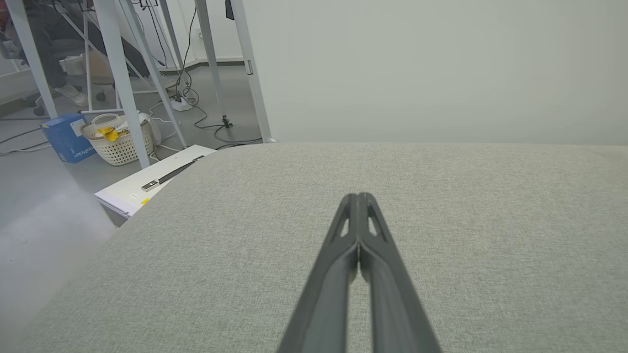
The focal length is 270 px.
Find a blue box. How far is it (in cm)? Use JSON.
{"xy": [72, 146], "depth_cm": 121.1}
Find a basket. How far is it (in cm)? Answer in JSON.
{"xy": [116, 151], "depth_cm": 115.2}
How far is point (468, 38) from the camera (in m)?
0.487
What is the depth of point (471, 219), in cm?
27.8
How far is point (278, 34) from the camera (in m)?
0.495
